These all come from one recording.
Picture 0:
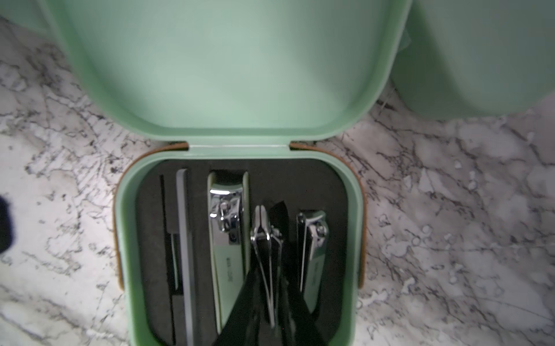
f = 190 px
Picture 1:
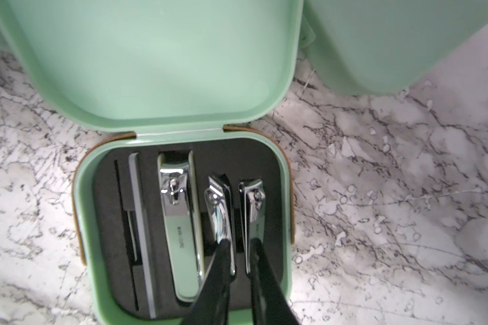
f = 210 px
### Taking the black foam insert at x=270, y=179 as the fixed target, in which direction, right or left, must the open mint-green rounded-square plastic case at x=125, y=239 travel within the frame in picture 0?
right

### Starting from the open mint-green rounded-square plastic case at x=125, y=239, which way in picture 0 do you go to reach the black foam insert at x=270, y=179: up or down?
up

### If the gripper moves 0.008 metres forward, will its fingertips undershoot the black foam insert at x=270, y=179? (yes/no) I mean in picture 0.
yes

